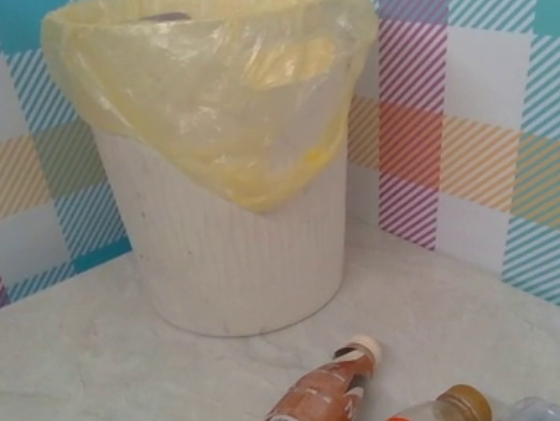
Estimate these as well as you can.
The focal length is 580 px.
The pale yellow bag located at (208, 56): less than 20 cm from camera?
No.
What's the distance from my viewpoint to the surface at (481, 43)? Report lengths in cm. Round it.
Looking through the camera, the surface at (481, 43) is about 54 cm away.
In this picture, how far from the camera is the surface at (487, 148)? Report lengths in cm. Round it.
The estimated depth of the surface at (487, 148) from the camera is 57 cm.
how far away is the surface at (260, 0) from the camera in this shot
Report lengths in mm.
Seen from the camera, the surface at (260, 0) lies at a depth of 603 mm.
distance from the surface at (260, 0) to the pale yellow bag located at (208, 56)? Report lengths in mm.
The surface at (260, 0) and the pale yellow bag located at (208, 56) sit about 223 mm from each other.
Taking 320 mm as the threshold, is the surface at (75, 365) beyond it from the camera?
Yes.
